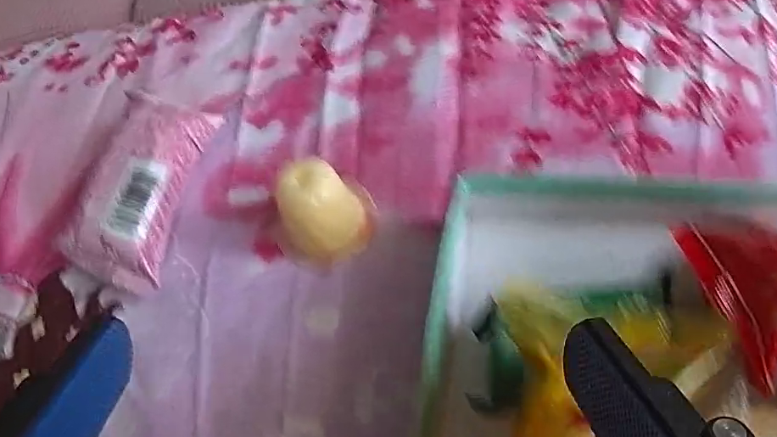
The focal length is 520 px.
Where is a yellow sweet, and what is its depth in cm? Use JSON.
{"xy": [321, 211], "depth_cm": 21.0}
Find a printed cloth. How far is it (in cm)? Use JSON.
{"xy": [249, 417], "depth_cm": 19.1}
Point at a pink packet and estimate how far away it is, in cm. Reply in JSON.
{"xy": [139, 205], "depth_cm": 23.0}
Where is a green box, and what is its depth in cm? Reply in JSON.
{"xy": [440, 333], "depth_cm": 17.7}
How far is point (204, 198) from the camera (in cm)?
25.8
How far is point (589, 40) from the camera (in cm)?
27.1
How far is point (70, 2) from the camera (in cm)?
44.5
